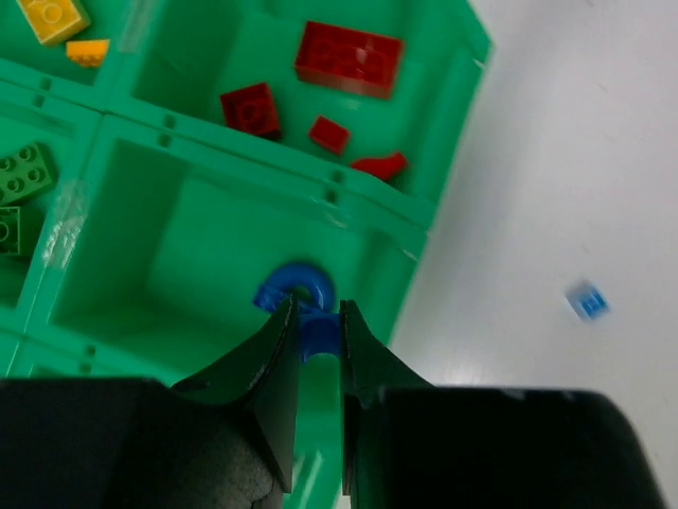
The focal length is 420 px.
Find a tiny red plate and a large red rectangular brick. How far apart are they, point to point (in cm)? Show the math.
Tiny red plate: pixel (328, 134), depth: about 26.8 cm
Large red rectangular brick: pixel (350, 58), depth: about 25.8 cm
Offset across the image: about 4.6 cm
Depth offset = 26.8 - 25.8 = 1.0 cm
Total distance = sqrt(offset across the image^2 + depth offset^2) = sqrt(4.6^2 + 1.0^2) = 4.7 cm
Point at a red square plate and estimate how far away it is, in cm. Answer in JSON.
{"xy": [251, 109], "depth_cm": 26.3}
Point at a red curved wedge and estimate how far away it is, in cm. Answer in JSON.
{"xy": [379, 167], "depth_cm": 26.0}
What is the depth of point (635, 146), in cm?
26.8
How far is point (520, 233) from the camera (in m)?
0.27
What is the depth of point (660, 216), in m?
0.27
